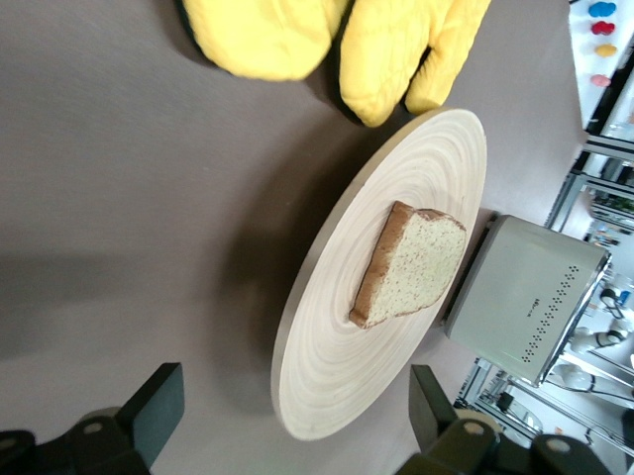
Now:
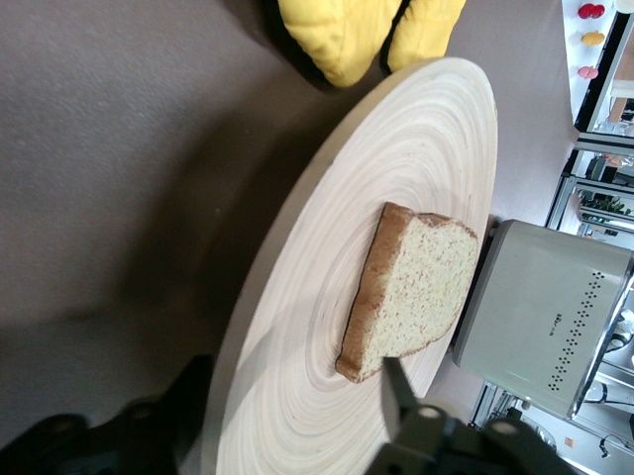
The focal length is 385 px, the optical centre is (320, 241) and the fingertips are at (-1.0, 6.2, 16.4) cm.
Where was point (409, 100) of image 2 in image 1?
[418, 136]
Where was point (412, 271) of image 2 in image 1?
[411, 252]
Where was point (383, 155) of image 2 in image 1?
[396, 170]
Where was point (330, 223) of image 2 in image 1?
[357, 215]
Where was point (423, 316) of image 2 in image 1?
[417, 286]
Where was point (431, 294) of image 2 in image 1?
[425, 270]
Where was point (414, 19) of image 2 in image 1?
[426, 75]
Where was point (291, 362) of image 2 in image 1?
[321, 308]
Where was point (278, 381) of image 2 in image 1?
[313, 320]
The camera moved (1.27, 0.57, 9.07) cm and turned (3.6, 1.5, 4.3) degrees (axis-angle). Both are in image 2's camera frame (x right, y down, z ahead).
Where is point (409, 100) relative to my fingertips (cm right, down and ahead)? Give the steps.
Match in image 1: (418, 136)
Lens distortion: small
Without the rotation = (418, 136) rotated by (-3.6, -1.5, -4.3) degrees = (399, 156)
Shift in y = 156 - 100 = 56 px
Pixels from centre = 156 - 241 = -85 px
Depth = (focal length * move down - pixels from centre * move ahead) / shift = (385 * 0.57 - (-85) * 9.07) / 56 = (219.45 - (-770.95)) / 56 = 990.4 / 56 = 17.7 cm
Right of the camera = (x - centre x) * depth / focal length = (409 - 320) * 17.7 / 385 = 4.1 cm
Down from the camera = (y - centre y) * depth / focal length = (100 - 241) * 17.7 / 385 = -6.5 cm
Offset = (right, down, depth) - fingertips = (4.1, -6.5, 17.7) - (-1.0, 6.2, 16.4) = (5.1, -12.7, 1.3) cm
Between the fingers? no
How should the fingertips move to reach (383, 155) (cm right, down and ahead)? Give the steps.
Match in image 1: (396, 170)
Lens distortion: small
Without the rotation = (396, 170) rotated by (-3.6, -1.5, -4.3) degrees = (380, 190)
Shift in y = 190 - 155 = 35 px
Pixels from centre = 190 - 241 = -51 px
Depth = (focal length * move down - pixels from centre * move ahead) / shift = (385 * 0.57 - (-51) * 9.07) / 35 = (219.45 - (-462.57)) / 35 = 682.02 / 35 = 19.5 cm
Right of the camera = (x - centre x) * depth / focal length = (383 - 320) * 19.5 / 385 = 3.2 cm
Down from the camera = (y - centre y) * depth / focal length = (155 - 241) * 19.5 / 385 = -4.4 cm
Offset = (right, down, depth) - fingertips = (3.2, -4.4, 19.5) - (-1.0, 6.2, 16.4) = (4.2, -10.6, 3.1) cm
Between the fingers? no
